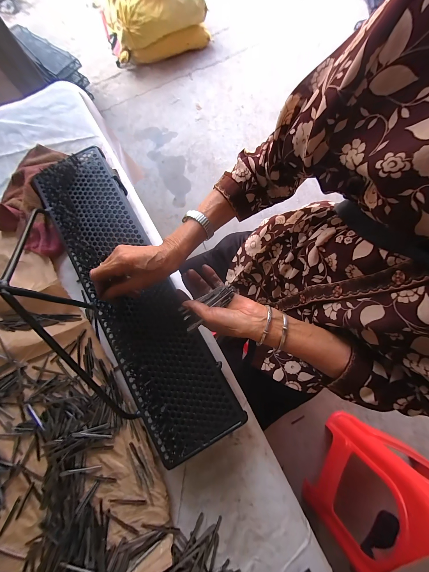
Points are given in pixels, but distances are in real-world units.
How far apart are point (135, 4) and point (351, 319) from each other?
214.9 cm

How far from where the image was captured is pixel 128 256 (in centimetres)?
29.5

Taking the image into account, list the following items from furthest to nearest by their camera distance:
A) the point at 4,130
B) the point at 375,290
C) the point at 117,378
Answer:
the point at 4,130 → the point at 117,378 → the point at 375,290

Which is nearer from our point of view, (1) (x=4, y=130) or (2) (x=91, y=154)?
(2) (x=91, y=154)

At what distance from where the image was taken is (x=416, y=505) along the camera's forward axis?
565mm

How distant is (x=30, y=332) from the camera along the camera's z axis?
0.44 metres

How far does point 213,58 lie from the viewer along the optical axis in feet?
5.10

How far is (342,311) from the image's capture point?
27.7cm

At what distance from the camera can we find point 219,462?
391 mm

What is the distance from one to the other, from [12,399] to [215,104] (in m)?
1.81

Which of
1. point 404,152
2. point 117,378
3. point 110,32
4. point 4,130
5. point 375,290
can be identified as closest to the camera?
point 404,152

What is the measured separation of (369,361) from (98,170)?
0.59 meters

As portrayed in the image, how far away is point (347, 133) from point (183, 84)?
5.867 ft

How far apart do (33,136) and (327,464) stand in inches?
60.49

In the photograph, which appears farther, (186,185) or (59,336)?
(186,185)

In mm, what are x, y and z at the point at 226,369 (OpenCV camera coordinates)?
(24, 170, 432)

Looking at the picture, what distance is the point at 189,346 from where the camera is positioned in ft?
1.20

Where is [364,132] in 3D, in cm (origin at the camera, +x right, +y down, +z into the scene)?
(13.5, -13.8, 19.2)

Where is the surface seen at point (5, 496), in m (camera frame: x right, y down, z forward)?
(-0.377, 0.379, 0.382)

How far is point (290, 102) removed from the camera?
0.27 metres

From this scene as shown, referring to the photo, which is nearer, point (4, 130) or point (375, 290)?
point (375, 290)

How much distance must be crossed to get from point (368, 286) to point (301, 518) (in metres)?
0.43

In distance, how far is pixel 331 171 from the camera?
0.26 meters
